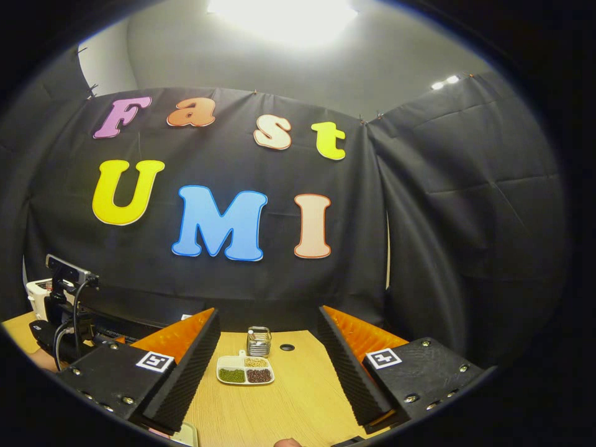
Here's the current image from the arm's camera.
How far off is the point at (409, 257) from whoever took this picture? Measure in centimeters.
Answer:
81.2 cm
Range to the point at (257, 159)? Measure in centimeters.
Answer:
76.4 cm
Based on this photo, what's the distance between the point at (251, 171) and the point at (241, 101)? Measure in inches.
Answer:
18.7 in
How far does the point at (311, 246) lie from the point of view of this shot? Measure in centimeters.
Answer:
79.4 cm
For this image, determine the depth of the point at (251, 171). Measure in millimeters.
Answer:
746 mm
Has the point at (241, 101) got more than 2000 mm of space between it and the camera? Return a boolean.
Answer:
false
